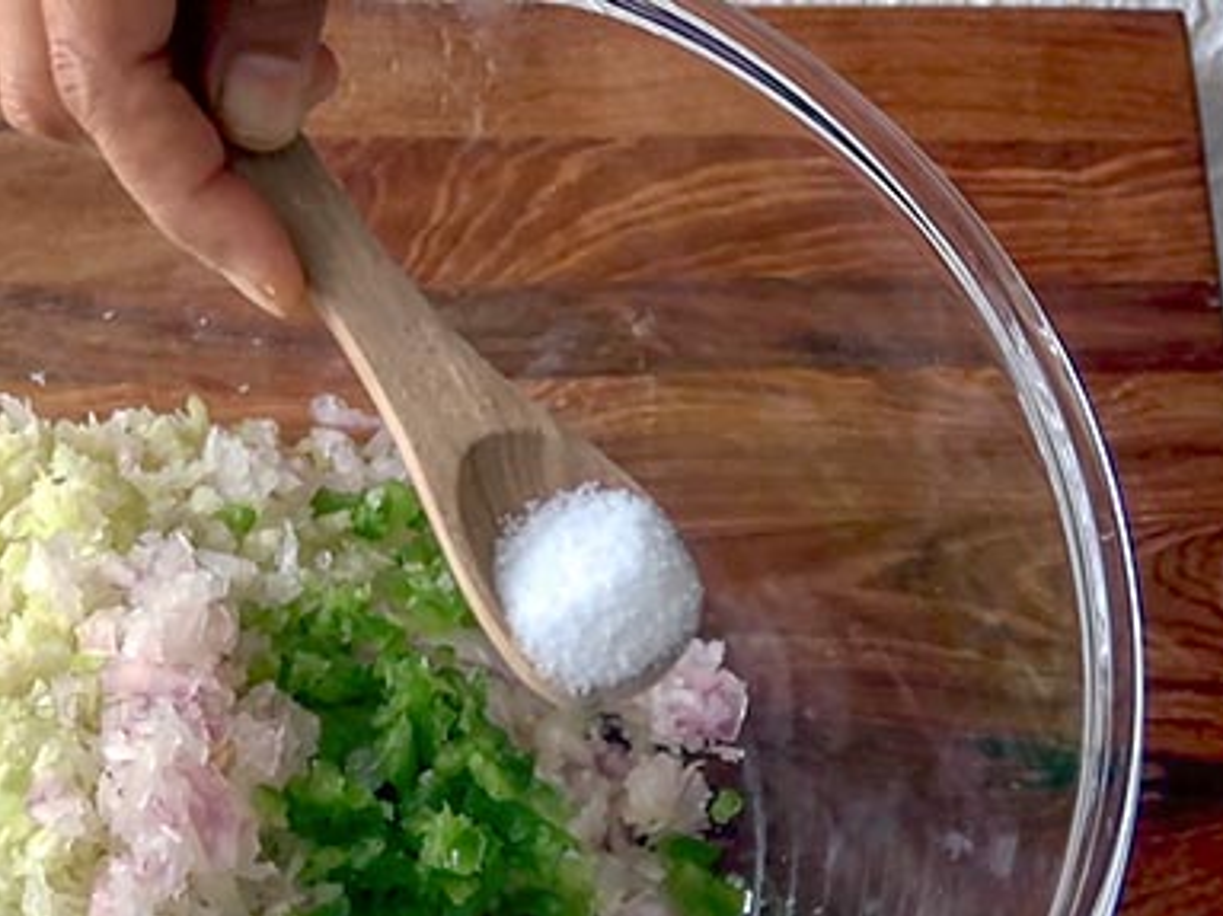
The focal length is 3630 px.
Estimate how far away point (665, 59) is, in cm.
56.2
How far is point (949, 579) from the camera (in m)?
0.543
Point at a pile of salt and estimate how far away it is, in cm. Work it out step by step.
Position in the image: (598, 588)
Edges: (531, 509), (662, 668)
Apparent size = sqrt((662 - 531)^2 + (668 - 509)^2) = 206 px
Actual size ≈ 2.9 cm
Depth = focal length * actual size / apparent size = 3630 * 2.9 / 206 = 51.1 cm
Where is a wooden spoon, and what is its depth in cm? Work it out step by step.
Position in the image: (439, 400)
Edges: (279, 151), (617, 694)
Apparent size = sqrt((617 - 279)^2 + (694 - 151)^2) = 640 px
Actual size ≈ 9.1 cm
Depth = focal length * actual size / apparent size = 3630 * 9.1 / 640 = 51.6 cm
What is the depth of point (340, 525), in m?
0.546
